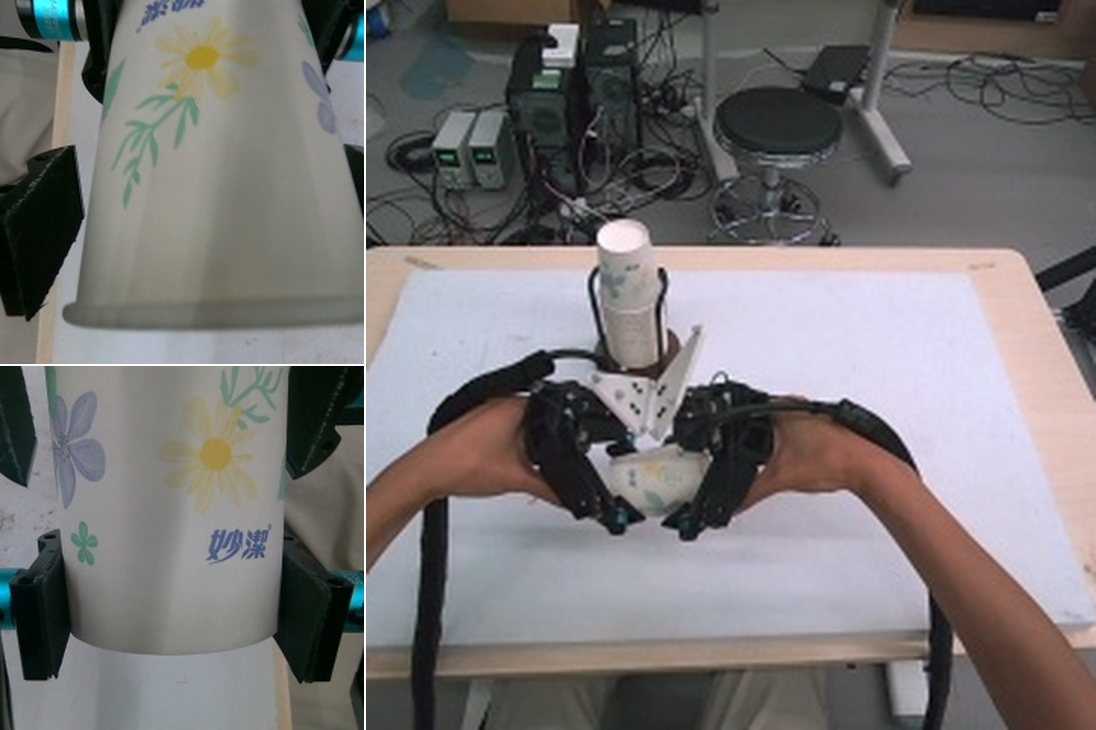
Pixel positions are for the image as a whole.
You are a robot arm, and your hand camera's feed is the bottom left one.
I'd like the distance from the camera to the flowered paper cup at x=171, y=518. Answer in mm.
About 70 mm.
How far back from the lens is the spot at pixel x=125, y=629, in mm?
About 73 mm.
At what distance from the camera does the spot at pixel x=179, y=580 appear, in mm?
About 72 mm.
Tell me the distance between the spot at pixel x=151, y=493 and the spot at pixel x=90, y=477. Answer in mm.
About 14 mm.
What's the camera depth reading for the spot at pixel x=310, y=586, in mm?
About 81 mm.
